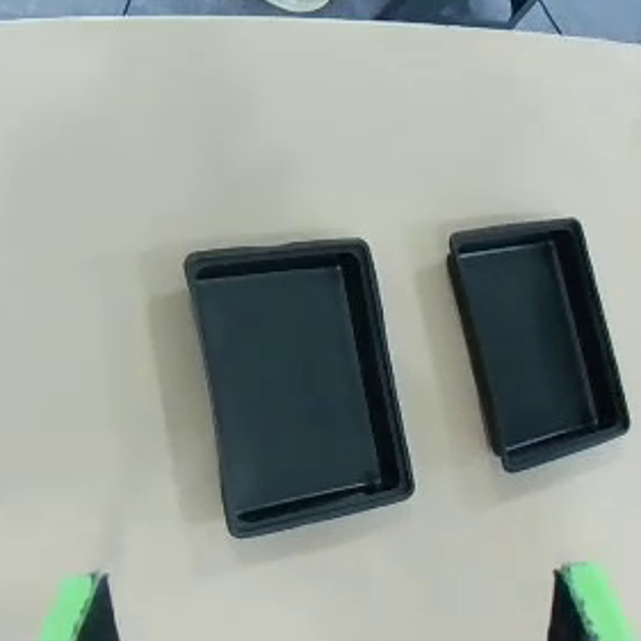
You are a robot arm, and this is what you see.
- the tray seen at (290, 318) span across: 128 millimeters
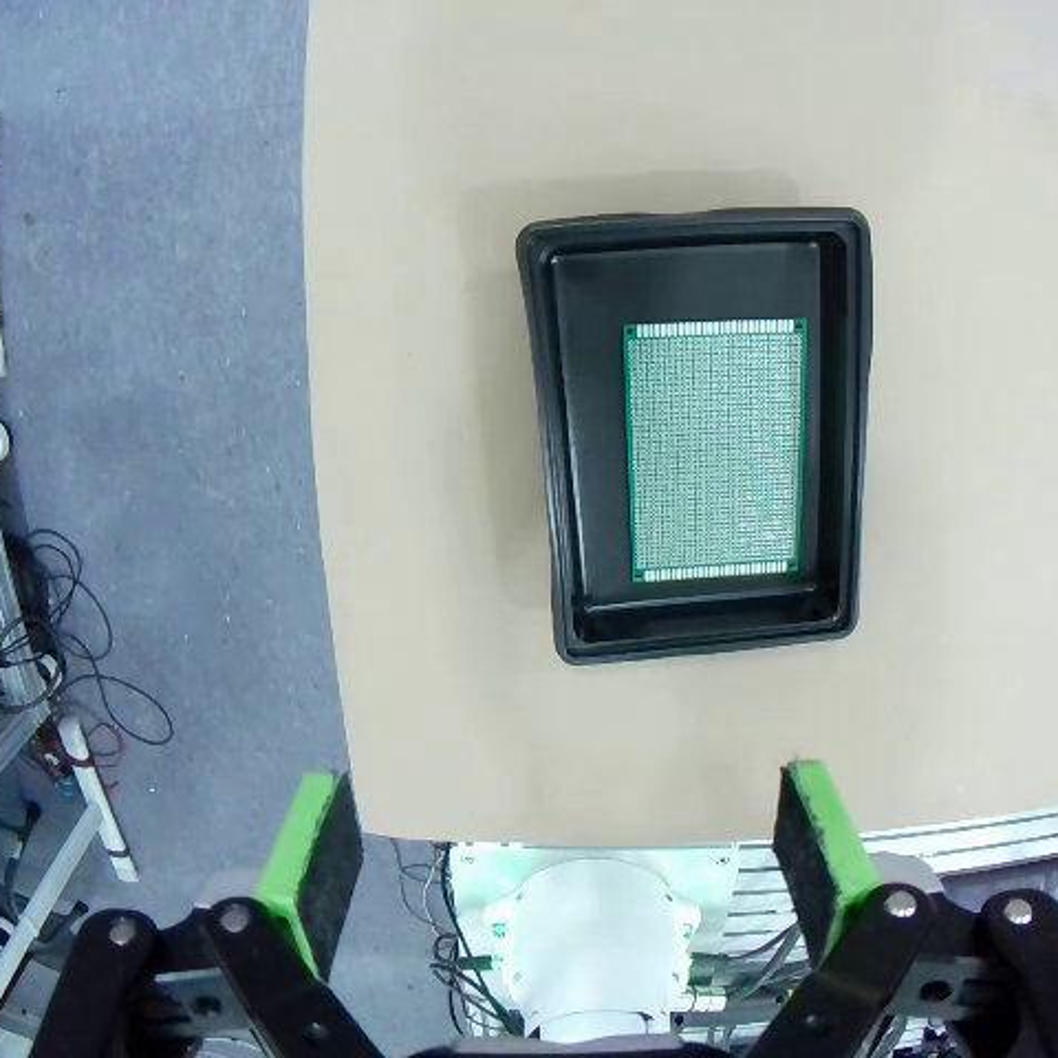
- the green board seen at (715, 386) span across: 80 millimeters
